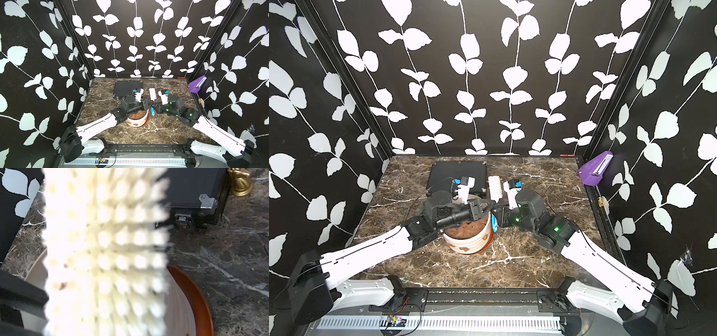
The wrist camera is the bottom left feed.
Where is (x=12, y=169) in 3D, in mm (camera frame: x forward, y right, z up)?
(606, -365, 229)

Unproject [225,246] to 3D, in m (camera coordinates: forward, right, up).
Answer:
(0.363, 0.134, 0.007)

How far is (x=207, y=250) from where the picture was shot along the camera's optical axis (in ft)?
1.224

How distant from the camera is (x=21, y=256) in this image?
1.944 ft

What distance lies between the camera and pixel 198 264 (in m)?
0.369

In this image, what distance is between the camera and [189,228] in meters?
0.398

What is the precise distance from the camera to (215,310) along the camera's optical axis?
33.5 centimetres

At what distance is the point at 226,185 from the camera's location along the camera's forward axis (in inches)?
14.53

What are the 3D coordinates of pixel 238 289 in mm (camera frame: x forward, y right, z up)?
(334, 141, -51)

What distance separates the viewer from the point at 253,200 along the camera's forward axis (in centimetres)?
37.4

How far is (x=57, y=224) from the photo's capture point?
0.181 ft

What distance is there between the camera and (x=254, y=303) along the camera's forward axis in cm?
32.0
